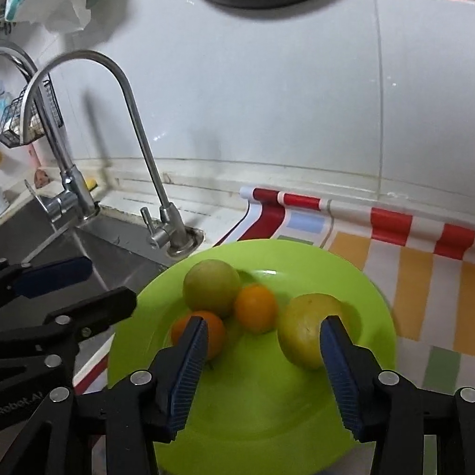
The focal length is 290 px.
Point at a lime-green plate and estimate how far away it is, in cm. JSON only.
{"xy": [263, 425], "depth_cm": 16.1}
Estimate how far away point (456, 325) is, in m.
0.194
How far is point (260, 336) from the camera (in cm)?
21.8
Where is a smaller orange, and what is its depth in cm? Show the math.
Pixel: (255, 306)
Edge pixels: (249, 331), (262, 285)
Apparent size = sqrt((262 - 249)^2 + (331 - 285)^2) = 48 px
Physical size ≈ 3.7 cm
Depth = focal length * physical size / apparent size = 290 * 3.7 / 48 = 22.4 cm
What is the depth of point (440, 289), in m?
0.227
